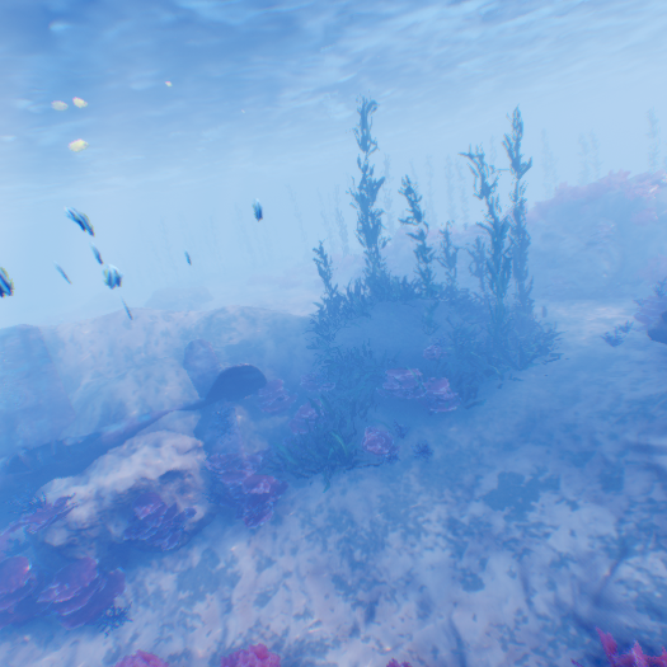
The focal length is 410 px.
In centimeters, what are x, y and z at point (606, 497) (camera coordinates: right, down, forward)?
(527, 317, 759)

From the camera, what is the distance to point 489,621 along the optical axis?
678cm

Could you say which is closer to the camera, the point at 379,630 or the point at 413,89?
the point at 379,630

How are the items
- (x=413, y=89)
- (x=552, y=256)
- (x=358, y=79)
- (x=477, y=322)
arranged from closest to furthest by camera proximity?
(x=477, y=322)
(x=552, y=256)
(x=358, y=79)
(x=413, y=89)

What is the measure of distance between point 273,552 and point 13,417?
10506 mm

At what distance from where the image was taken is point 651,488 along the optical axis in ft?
23.6

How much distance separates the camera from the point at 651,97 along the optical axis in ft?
253

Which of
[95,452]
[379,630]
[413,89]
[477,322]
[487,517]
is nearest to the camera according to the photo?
[379,630]

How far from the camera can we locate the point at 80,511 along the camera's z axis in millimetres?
9784

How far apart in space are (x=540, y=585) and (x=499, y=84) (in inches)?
1604

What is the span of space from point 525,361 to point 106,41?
58.9 feet

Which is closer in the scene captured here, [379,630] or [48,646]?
[379,630]

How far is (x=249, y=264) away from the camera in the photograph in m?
57.6

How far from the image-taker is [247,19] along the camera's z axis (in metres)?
15.2

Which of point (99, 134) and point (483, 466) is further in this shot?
point (99, 134)

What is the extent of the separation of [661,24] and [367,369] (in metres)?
32.7

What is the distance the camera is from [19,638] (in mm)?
8690

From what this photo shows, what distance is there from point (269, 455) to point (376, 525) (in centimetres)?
414

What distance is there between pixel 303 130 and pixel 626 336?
34548 mm

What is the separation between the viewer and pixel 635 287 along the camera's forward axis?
54.9ft

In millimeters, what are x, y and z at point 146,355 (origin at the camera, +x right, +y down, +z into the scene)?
(-7818, 949, 17262)

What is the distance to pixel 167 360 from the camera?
14.4 m

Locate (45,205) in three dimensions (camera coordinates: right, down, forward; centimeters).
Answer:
(-3785, -1672, 5515)
